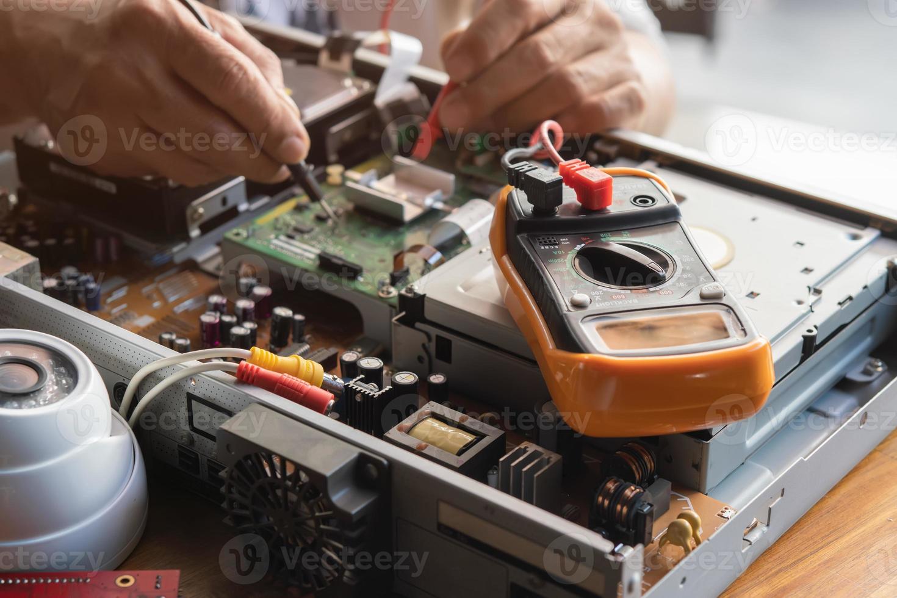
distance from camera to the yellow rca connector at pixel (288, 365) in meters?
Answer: About 0.635m
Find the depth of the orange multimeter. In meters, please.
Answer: About 0.595m
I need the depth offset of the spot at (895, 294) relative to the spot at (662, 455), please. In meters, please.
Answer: About 0.101m
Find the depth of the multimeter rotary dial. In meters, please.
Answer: About 0.624m
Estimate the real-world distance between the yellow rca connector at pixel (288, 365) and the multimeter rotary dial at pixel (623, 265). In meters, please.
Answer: About 0.144m
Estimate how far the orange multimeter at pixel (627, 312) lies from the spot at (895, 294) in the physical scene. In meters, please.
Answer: About 0.202m
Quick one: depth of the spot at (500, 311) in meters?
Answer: About 0.667m
